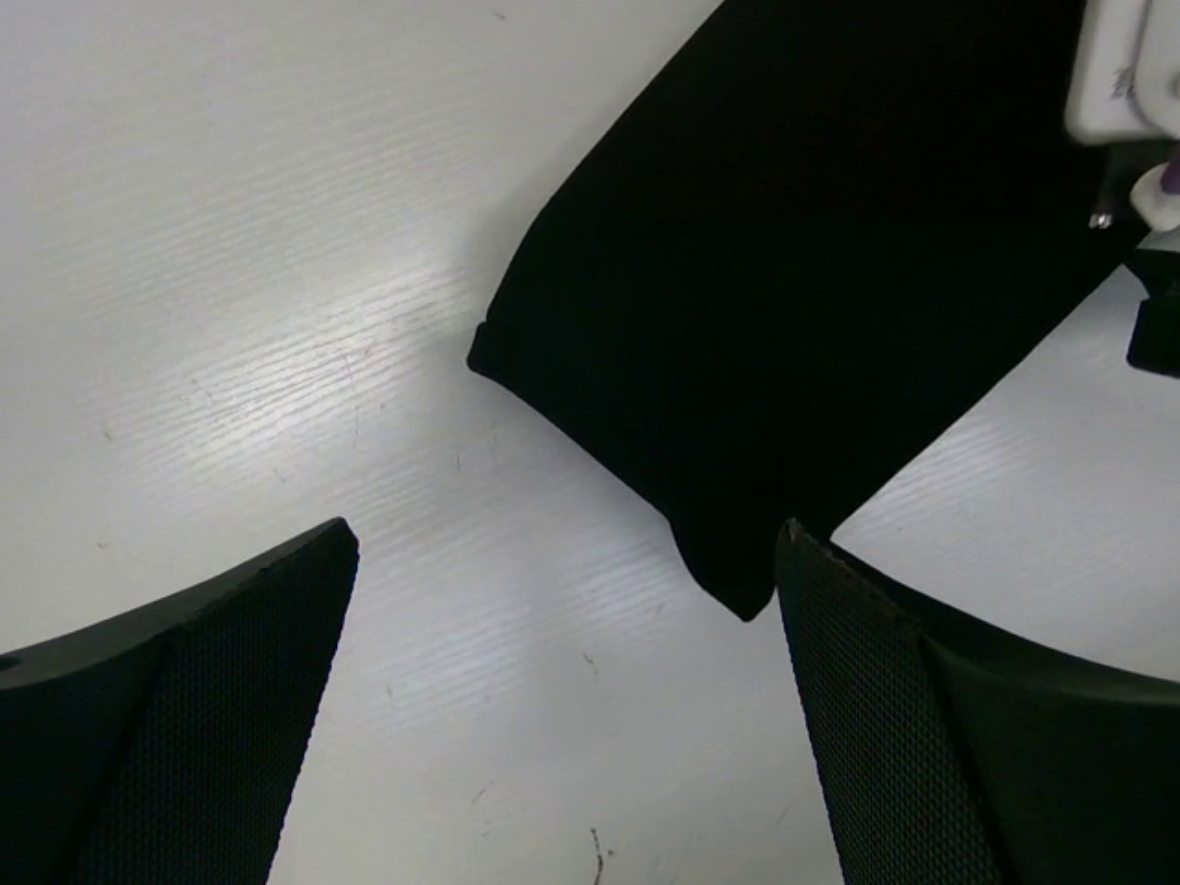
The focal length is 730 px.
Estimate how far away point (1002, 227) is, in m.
0.28
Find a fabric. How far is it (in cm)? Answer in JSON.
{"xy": [825, 231], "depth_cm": 27.3}
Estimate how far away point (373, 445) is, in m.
0.28
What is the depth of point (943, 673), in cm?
7.7
